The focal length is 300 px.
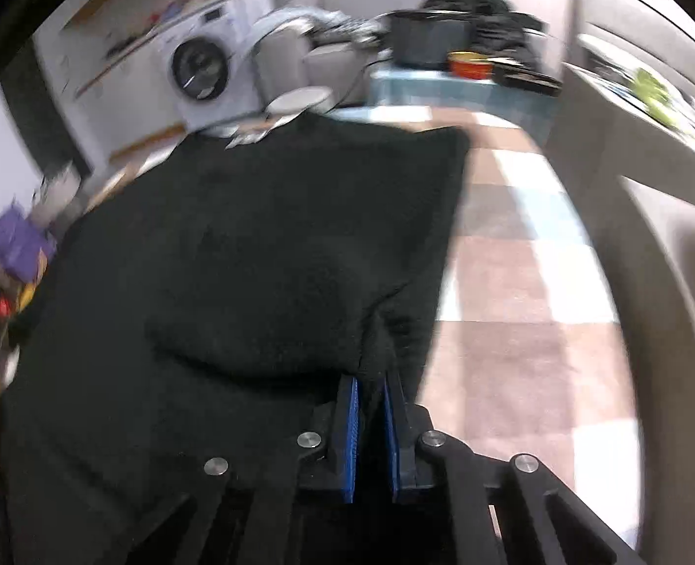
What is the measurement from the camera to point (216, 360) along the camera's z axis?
0.148 metres

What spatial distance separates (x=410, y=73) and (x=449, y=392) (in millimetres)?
999

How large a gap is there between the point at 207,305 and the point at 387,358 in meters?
0.114

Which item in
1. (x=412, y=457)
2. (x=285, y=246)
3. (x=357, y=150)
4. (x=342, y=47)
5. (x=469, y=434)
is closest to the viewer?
(x=412, y=457)

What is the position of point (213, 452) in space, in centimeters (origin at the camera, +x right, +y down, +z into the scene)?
(-6.8, 8.2, 12.1)

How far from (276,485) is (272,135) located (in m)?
0.368

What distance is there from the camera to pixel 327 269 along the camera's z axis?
0.172 meters

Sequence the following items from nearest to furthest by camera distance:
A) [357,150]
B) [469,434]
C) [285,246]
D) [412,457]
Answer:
[412,457] < [469,434] < [285,246] < [357,150]

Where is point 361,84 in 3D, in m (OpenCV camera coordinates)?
(0.055, -1.044, 1.334)

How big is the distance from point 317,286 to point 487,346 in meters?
0.104

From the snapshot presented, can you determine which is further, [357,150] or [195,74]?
[195,74]

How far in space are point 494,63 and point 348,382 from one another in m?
1.051

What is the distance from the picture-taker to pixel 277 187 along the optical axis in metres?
0.252

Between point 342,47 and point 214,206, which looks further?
point 342,47

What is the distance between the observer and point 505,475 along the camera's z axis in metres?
0.059

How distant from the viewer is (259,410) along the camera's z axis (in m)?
0.134

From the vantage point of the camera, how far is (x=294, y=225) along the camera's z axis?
0.212 meters

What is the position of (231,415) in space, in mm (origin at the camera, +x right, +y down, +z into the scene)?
(-59, 66, 133)

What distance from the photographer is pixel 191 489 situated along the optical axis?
0.179 ft

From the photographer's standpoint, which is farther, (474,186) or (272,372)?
(474,186)

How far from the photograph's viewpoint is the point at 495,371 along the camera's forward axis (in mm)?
151

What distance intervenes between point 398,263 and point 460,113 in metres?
0.315

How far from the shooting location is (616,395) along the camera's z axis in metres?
0.120
